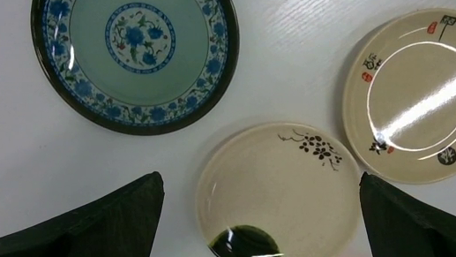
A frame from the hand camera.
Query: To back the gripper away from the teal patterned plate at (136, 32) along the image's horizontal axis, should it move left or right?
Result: right
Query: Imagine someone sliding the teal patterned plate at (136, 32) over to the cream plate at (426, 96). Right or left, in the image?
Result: right
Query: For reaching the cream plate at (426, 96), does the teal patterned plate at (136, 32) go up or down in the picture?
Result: down
